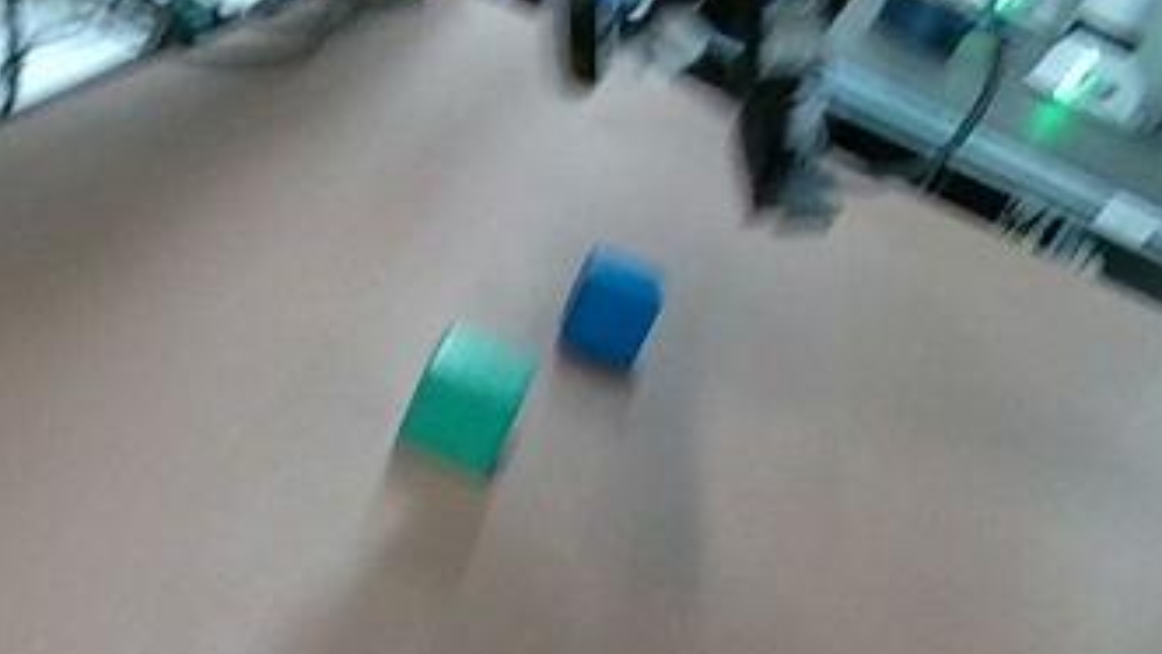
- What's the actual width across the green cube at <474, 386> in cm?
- About 4.9 centimeters, judging by the image.
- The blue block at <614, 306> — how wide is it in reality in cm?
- That'd be about 5.3 centimeters.
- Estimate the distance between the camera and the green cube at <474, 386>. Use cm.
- The green cube at <474, 386> sits about 64.9 centimeters away.
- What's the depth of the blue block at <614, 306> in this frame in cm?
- 81.8 centimeters, roughly.
